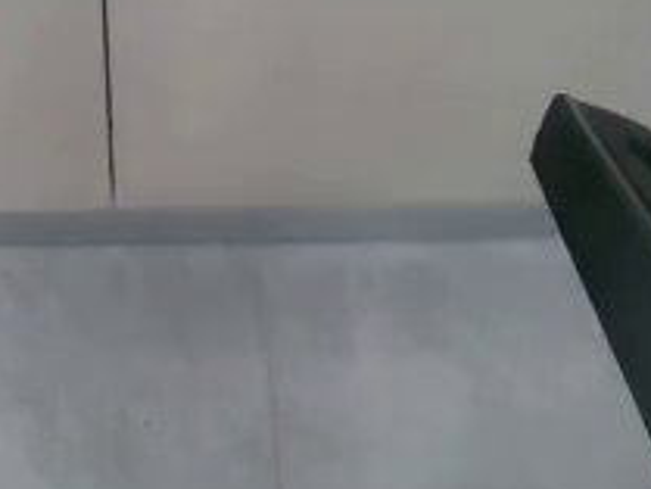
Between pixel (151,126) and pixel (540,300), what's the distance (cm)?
Straight line: 41.2 cm.
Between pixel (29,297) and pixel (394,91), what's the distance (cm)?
Straight line: 38.6 cm.
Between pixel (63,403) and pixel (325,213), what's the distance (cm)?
Straight line: 29.7 cm.
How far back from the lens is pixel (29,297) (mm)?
Around 909 mm.
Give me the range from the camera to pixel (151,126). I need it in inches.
It's 29.5 in away.
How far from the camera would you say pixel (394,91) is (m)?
It's about 0.756 m away.
